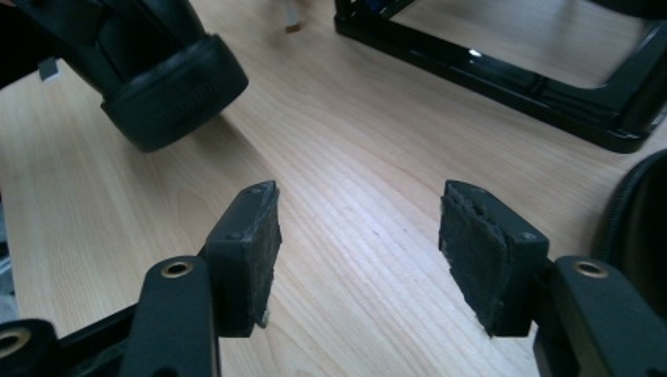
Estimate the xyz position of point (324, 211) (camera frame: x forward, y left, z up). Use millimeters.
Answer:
(223, 5, -15)

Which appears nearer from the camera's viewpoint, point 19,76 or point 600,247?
point 600,247

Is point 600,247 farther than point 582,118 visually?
No

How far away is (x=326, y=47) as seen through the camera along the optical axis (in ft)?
1.07

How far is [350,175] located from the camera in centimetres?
23.5

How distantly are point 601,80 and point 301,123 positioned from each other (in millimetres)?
220

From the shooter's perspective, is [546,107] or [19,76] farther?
[19,76]

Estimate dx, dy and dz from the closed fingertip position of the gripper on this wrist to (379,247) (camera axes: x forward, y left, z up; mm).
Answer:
(89, -19, -28)

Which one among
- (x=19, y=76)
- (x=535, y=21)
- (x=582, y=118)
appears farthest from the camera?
(x=19, y=76)

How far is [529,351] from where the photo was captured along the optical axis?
158 mm

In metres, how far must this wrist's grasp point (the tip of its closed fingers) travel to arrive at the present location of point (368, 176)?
0.12

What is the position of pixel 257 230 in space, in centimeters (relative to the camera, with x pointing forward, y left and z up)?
(7.5, 1.7, -0.9)

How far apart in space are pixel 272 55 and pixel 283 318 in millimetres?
253

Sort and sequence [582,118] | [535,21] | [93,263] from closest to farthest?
1. [582,118]
2. [93,263]
3. [535,21]

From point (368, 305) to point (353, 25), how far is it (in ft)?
0.83

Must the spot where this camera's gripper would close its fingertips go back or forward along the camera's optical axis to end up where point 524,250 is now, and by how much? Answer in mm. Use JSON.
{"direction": "back", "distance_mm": 43}

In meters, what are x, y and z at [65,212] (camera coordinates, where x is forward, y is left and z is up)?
(0.268, 0.211, -0.020)

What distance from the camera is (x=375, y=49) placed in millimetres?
311

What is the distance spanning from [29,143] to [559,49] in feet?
1.59

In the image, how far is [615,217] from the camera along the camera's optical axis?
0.531 feet

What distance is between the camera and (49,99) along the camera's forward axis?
370 millimetres

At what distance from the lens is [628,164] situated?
0.20 meters

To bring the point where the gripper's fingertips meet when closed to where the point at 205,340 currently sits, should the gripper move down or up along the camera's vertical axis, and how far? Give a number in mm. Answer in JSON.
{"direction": "down", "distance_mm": 16}

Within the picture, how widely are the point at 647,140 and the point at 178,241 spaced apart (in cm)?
29.8

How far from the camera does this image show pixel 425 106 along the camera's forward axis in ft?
0.85

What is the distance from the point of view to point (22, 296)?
0.760 feet
